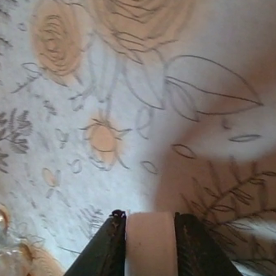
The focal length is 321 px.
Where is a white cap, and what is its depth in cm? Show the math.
Location: (150, 269)
Endpoints: (125, 265), (176, 265)
Size in pixels = 176 - 125 = 51 px
Actual size ≈ 1.3 cm
Depth = focal length * actual size / size in pixels = 321 * 1.3 / 51 = 8.2 cm
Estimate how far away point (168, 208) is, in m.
0.100
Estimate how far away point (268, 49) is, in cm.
6.5
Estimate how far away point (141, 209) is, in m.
0.108
